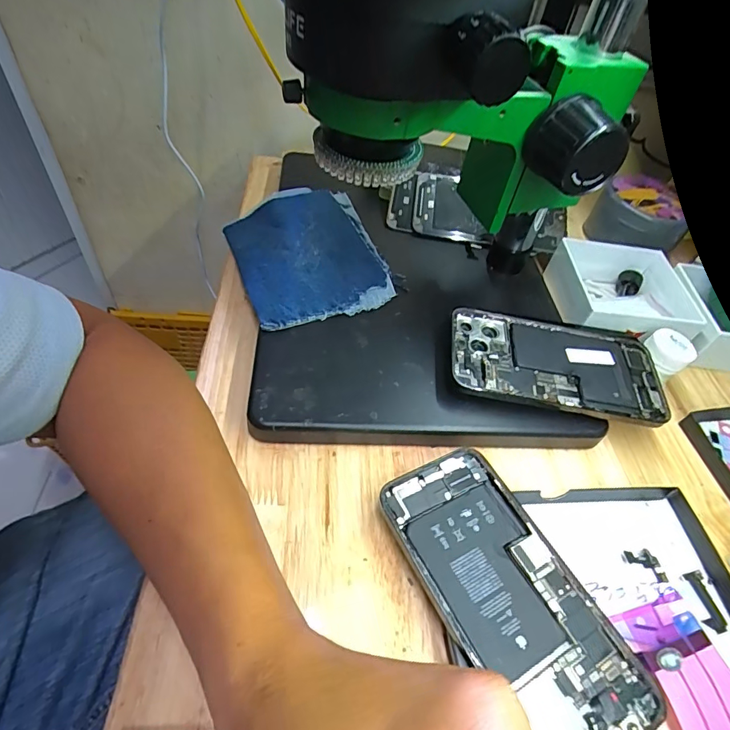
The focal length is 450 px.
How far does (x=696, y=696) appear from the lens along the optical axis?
230mm

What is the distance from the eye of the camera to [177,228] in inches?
27.71

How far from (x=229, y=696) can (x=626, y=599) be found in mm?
236

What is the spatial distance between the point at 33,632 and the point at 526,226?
1.635 feet

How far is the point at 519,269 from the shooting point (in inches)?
16.44

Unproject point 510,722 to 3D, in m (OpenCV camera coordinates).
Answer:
(0.038, 0.093, 0.117)

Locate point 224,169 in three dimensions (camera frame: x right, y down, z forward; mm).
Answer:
(-193, -269, 620)

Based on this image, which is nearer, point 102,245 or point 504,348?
point 504,348

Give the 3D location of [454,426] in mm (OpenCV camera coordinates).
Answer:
(61, 42, 310)

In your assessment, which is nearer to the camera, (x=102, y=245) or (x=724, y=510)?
(x=724, y=510)

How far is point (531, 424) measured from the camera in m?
0.313

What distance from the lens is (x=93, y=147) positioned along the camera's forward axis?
0.626m

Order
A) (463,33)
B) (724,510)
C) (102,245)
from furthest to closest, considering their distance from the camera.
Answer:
(102,245) > (724,510) > (463,33)

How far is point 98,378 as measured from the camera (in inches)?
9.96

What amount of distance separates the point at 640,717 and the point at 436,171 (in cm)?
44.4

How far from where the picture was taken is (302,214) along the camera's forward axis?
0.433m

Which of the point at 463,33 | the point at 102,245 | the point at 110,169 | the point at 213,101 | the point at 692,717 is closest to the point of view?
the point at 463,33

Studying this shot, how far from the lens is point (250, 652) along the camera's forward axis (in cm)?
15.2

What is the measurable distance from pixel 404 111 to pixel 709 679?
0.340m

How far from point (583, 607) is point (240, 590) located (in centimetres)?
18.5

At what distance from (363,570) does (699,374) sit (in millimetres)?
339

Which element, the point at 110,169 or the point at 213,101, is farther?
the point at 110,169

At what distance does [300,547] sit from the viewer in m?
0.267
